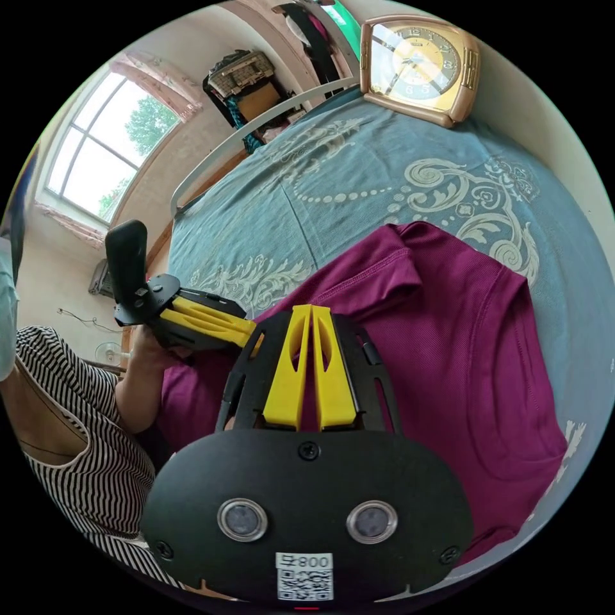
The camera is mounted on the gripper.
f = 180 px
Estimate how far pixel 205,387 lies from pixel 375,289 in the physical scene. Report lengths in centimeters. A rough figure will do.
Roughly 33 cm in a straight line.
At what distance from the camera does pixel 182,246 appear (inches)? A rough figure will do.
Pixel 182,246 sits about 20 in away.
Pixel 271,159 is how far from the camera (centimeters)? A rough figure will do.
41 cm.
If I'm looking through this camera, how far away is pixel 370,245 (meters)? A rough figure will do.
Approximately 0.21 m.
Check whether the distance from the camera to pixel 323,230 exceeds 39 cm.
No.
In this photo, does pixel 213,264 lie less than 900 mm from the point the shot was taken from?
Yes.
